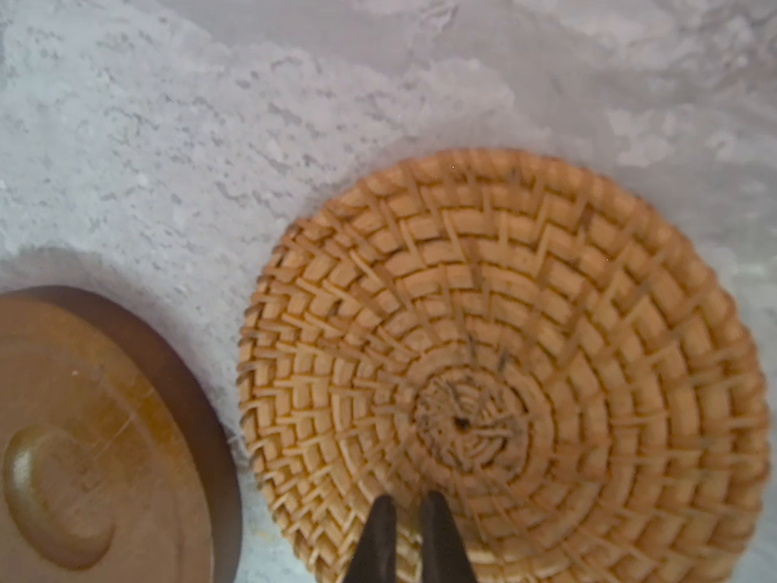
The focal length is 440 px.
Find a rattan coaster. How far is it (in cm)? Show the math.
Location: (497, 343)
Opposite edges: (243, 414), (765, 403)
Apparent size = sqrt((765 - 243)^2 + (414 - 403)^2) = 522 px
Actual size: about 10.4 cm
Distance = focal length * actual size / apparent size = 440 * 10.4 / 522 = 8.8 cm
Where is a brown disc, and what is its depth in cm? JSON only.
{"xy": [77, 496], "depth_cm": 12.5}
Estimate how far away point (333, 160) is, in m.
0.097
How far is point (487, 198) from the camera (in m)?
0.082
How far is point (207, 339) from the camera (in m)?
0.113
